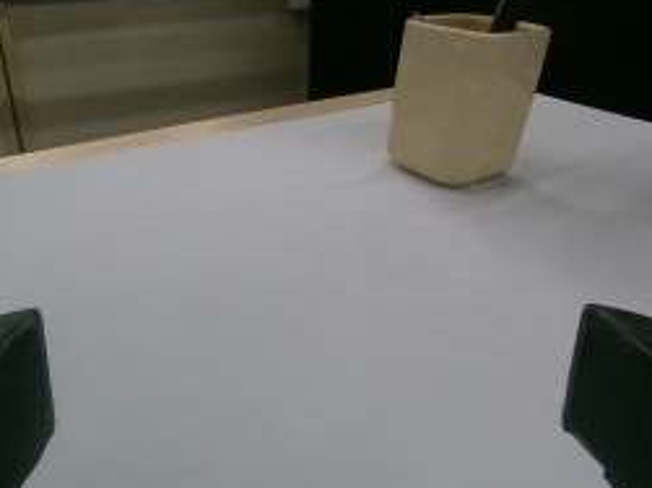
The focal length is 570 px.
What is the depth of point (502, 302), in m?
0.299
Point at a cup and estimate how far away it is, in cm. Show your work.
Pixel: (463, 99)
Edge pixels: (396, 87), (529, 111)
Size in the image = sqrt((529 - 396)^2 + (111 - 87)^2) = 135 px
True size: about 9.7 cm
Distance = focal length * true size / size in the image = 570 * 9.7 / 135 = 41.0 cm
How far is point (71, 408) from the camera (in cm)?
22.7
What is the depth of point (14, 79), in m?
1.365
